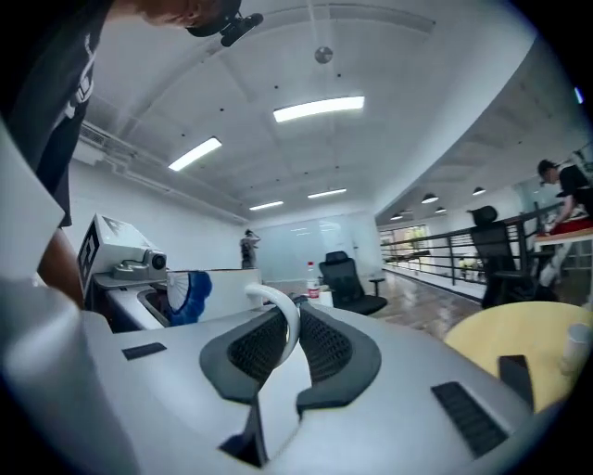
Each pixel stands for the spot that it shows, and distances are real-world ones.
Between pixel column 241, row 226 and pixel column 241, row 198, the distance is 4.4 feet.
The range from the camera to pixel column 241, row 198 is 17.8 feet.
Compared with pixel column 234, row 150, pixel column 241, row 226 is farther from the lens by 9.8 feet.
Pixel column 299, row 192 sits 19.3 feet from the camera.
